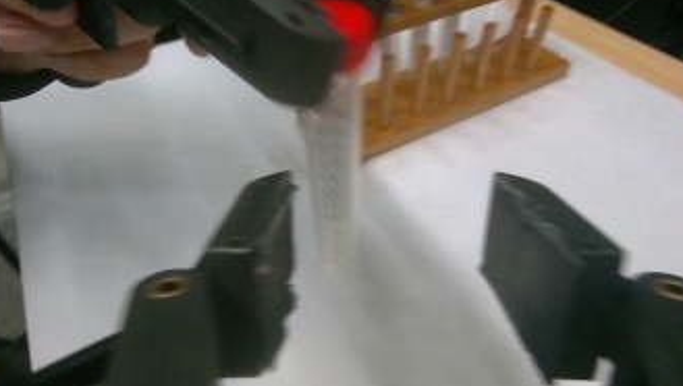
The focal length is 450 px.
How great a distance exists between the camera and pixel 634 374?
6.2cm

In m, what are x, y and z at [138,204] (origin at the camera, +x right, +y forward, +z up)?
(-0.139, 0.309, -0.008)

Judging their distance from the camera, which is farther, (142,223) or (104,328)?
(142,223)

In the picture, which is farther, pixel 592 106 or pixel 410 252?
pixel 592 106

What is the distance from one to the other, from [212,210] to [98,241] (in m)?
0.073

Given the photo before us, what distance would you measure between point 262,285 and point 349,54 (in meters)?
0.059

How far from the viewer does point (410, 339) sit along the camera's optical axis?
0.241 metres

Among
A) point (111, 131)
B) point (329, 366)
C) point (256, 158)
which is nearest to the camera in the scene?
point (329, 366)

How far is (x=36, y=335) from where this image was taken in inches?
9.71

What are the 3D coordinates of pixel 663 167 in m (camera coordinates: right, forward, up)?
(0.234, 0.323, 0.019)

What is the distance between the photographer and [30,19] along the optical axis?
0.147 metres

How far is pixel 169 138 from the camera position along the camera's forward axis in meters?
0.357

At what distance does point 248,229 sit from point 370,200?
232mm

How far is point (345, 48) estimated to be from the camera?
98mm

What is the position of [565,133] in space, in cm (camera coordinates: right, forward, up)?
(17.6, 35.0, 4.6)

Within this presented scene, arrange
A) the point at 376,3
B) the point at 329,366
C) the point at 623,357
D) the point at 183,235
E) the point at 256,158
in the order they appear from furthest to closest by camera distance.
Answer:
1. the point at 256,158
2. the point at 183,235
3. the point at 329,366
4. the point at 376,3
5. the point at 623,357

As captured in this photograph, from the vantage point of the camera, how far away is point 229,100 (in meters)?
0.389

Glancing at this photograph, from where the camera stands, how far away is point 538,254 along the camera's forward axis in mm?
77

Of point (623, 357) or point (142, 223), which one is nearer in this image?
point (623, 357)

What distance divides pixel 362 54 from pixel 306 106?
0.021 metres

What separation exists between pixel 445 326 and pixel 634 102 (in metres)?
0.275

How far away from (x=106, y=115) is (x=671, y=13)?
1.648m

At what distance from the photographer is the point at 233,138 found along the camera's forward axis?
35.6 centimetres
